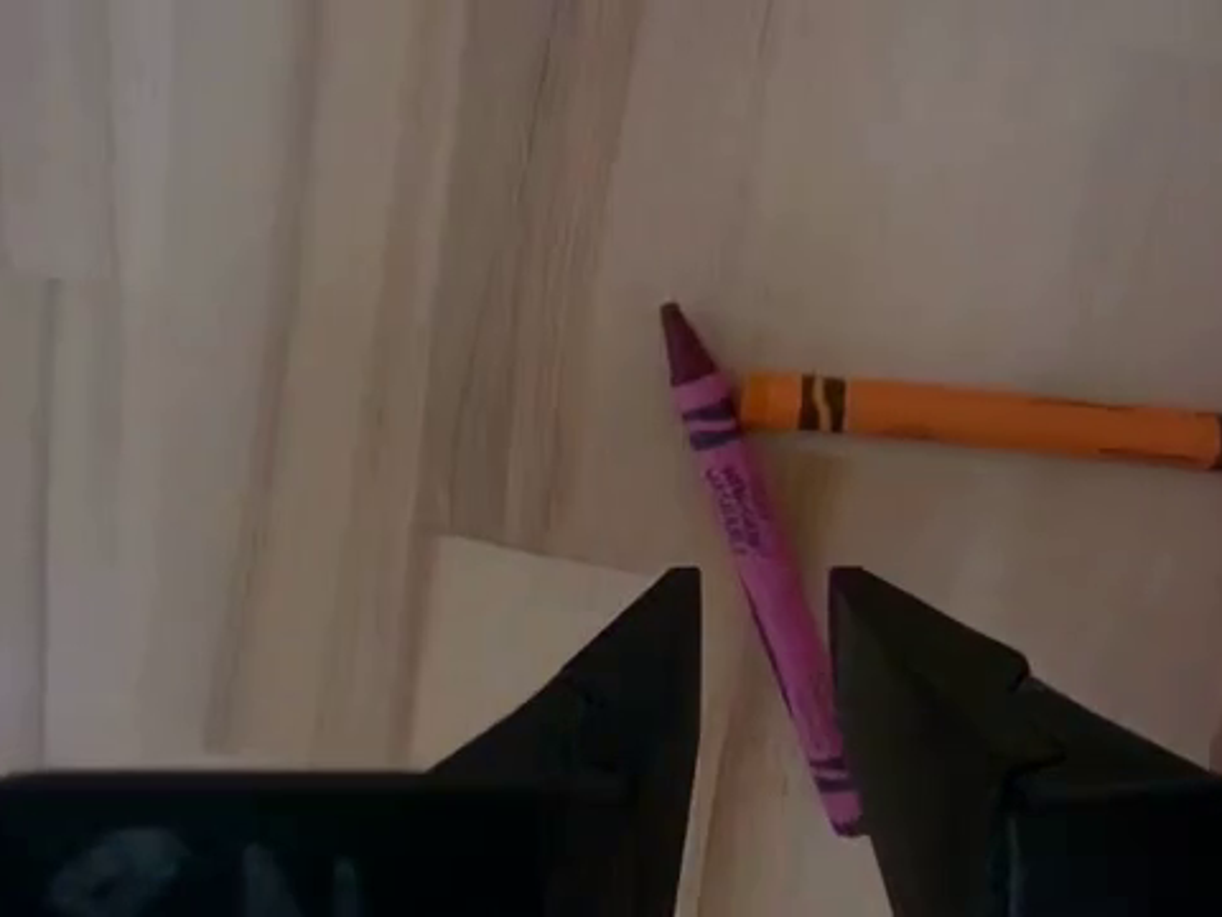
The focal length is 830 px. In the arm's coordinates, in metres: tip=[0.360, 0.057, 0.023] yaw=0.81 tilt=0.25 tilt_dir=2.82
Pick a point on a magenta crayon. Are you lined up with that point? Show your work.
Magenta crayon: pixel (765, 564)
Going straight down, the gripper lands at: (785, 571)
Error right in the image ≈ -0.003 m
Error up in the image ≈ 0.001 m
Image right, in the arm's axes = (cos(yaw), sin(yaw)) = (cos(0.81), sin(0.81)) = (0.689, 0.724)
Image up, in the arm's axes = (-sin(yaw), cos(yaw)) = (-0.724, 0.689)
Move = error right × image right + error up × image up = -0.003 × (0.689, 0.724) + 0.001 × (-0.724, 0.689) = (-0.003, -0.001) m
Target = tip + move = (0.360, 0.057) + (-0.003, -0.001) = (0.357, 0.056) m
Length of the move = √((-0.003)² + (-0.001)²) = 0.003 m
Lined up (within 0.02 m)? 0.003 < 0.02, so yes
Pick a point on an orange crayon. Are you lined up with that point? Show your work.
Orange crayon: pixel (1200, 441)
Going straight down, the gripper lands at: (785, 571)
Error right in the image ≈ 0.061 m
Error up in the image ≈ 0.021 m
Image right, in the arm's axes = (cos(yaw), sin(yaw)) = (cos(0.81), sin(0.81)) = (0.689, 0.724)
Image up, in the arm's axes = (-sin(yaw), cos(yaw)) = (-0.724, 0.689)
Move = error right × image right + error up × image up = 0.061 × (0.689, 0.724) + 0.021 × (-0.724, 0.689) = (0.027, 0.059) m
Target = tip + move = (0.360, 0.057) + (0.027, 0.059) = (0.387, 0.116) m
Length of the move = √(0.027² + 0.059²) = 0.065 m
Lined up (within 0.02 m)? 0.065 ≥ 0.02, so no
